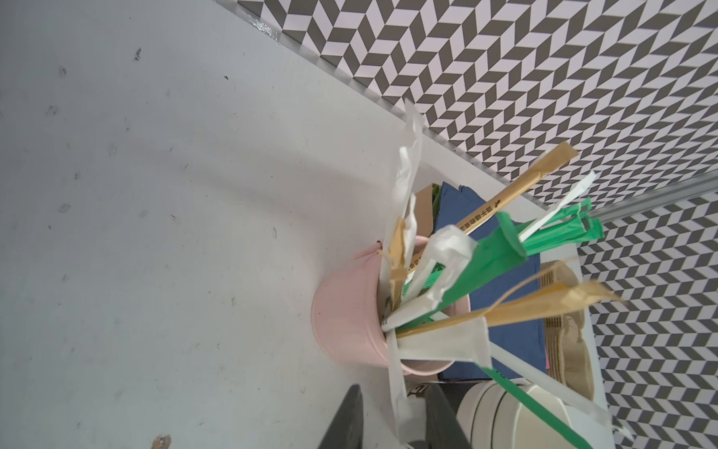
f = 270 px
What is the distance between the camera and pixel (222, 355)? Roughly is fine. Looks like 0.22m.
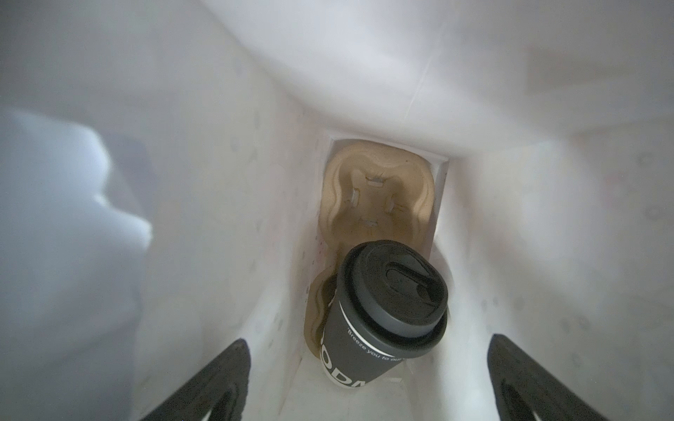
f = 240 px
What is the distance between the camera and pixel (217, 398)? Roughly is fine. Looks like 0.08m.
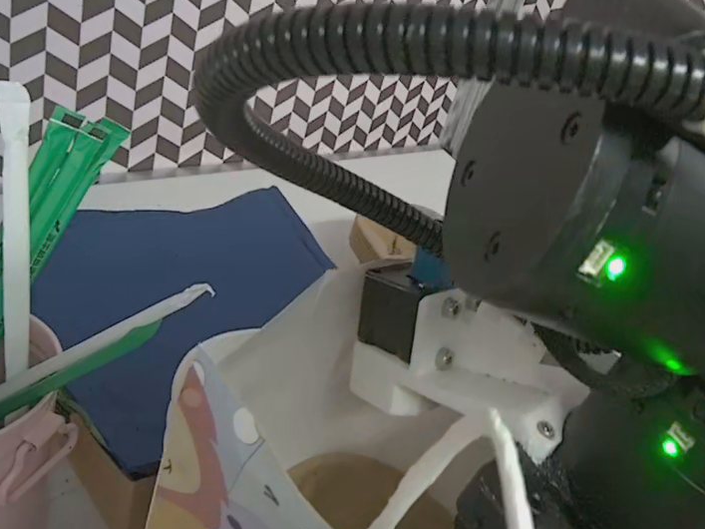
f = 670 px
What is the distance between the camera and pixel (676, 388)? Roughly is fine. Looks like 0.16m.
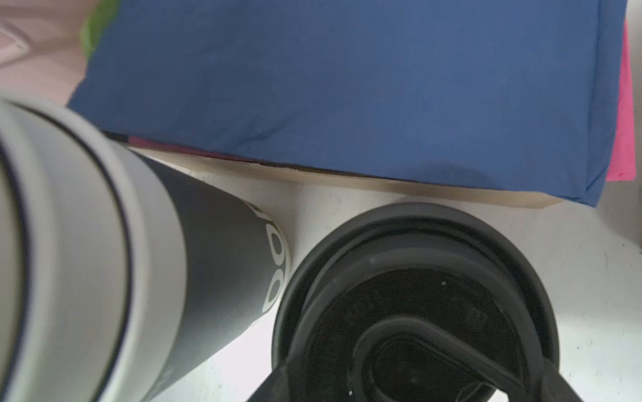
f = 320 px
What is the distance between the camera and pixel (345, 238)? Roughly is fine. Looks like 0.10m.
